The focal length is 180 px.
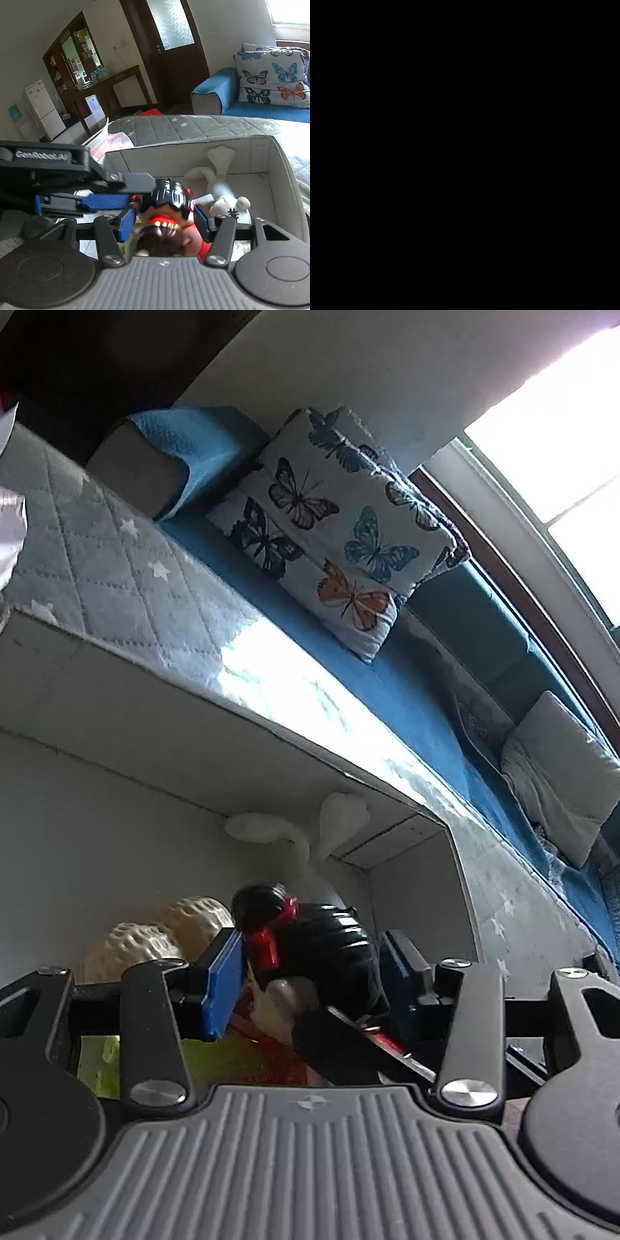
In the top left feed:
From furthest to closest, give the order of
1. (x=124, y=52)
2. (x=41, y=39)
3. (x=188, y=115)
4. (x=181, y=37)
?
(x=41, y=39), (x=124, y=52), (x=181, y=37), (x=188, y=115)

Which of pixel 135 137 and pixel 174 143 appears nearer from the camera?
pixel 174 143

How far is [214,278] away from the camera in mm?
43

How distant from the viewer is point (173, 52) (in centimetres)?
197.6

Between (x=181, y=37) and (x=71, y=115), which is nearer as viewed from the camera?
(x=181, y=37)

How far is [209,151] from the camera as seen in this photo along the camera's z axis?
240mm

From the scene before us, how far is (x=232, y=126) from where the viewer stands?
38.0 cm

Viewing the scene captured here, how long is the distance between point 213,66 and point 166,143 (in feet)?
5.74

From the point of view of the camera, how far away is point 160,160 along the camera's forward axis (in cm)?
28.1

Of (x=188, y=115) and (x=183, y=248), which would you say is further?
(x=188, y=115)

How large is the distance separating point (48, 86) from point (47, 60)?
2.252ft

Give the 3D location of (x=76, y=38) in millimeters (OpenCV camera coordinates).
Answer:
(-1436, -2132, 2469)

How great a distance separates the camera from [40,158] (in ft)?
0.30

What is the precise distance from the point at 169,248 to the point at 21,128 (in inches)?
176.49

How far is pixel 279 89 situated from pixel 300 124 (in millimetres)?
992

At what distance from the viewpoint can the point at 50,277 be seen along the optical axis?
0.129 ft

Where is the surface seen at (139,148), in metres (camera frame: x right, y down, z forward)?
(-0.025, -0.010, 0.279)

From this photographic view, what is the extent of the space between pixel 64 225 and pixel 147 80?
2.45 m

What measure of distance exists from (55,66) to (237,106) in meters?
4.23

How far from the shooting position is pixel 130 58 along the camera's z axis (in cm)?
217.2

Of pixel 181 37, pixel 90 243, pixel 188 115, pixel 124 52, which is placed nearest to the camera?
pixel 90 243

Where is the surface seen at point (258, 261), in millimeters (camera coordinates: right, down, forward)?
(37, 37, 47)

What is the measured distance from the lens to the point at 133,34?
1.91m
